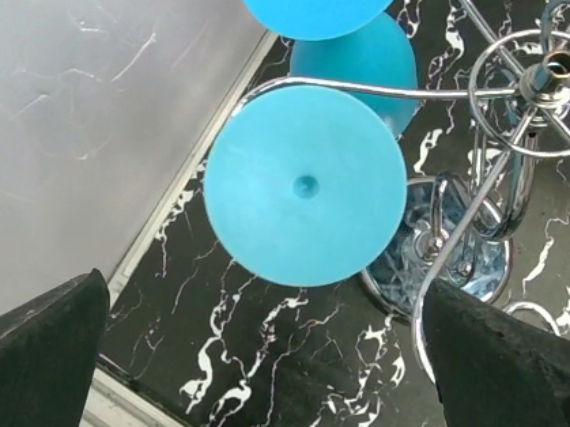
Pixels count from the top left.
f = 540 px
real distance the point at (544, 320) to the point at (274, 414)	0.262 m
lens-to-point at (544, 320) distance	0.486 m
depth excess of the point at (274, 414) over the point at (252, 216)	0.296 m
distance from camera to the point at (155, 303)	0.537 m
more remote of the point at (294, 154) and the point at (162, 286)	the point at (162, 286)
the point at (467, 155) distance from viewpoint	0.537 m
